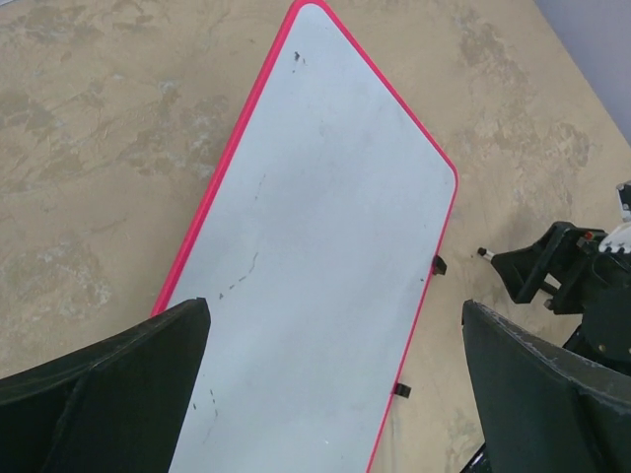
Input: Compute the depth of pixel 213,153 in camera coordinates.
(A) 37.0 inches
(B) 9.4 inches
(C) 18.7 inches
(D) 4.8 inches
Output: (C) 18.7 inches
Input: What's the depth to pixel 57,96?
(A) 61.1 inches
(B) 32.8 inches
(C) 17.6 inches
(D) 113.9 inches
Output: (C) 17.6 inches
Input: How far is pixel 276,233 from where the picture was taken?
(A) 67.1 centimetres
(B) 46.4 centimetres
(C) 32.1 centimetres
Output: (C) 32.1 centimetres
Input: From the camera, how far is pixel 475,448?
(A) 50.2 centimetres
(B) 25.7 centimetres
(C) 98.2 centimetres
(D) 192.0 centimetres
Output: (A) 50.2 centimetres
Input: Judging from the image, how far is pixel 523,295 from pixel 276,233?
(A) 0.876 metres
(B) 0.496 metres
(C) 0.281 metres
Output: (C) 0.281 metres
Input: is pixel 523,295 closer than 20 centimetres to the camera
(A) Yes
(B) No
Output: (B) No
